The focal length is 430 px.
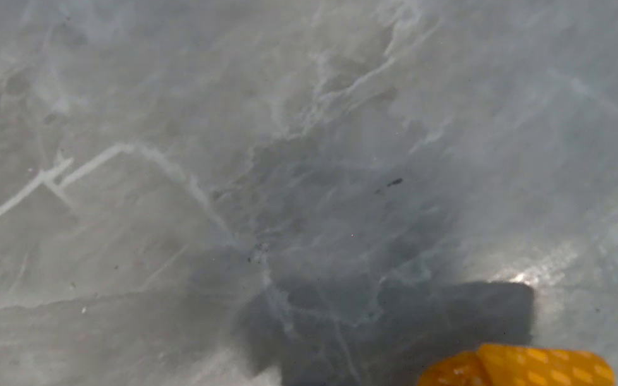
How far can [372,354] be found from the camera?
105 millimetres

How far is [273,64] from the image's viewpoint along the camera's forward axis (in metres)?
0.10

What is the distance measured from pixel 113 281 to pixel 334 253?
5.6 centimetres

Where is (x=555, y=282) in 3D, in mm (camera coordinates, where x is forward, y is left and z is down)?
(98, -57, 19)

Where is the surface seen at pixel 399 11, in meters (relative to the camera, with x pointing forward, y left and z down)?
(0.091, -0.019, -0.036)

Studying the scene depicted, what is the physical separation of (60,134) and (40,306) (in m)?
0.04

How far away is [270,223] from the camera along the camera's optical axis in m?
0.10

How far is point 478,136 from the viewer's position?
94mm

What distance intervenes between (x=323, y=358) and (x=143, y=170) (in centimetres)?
6.1

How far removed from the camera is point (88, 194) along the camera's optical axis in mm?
104

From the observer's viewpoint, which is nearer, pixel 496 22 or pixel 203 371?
pixel 496 22

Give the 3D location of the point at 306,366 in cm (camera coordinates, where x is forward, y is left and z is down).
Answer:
(10.7, 0.1, 4.1)

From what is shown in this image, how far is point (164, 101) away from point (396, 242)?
6.2 cm

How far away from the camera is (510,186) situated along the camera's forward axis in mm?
95

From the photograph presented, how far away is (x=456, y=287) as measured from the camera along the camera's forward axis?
0.10 m

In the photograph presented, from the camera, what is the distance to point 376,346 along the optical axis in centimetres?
10.4

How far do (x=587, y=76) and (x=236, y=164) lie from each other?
0.256ft

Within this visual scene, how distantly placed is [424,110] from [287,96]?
0.100 ft

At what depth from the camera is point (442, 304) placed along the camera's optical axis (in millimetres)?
101
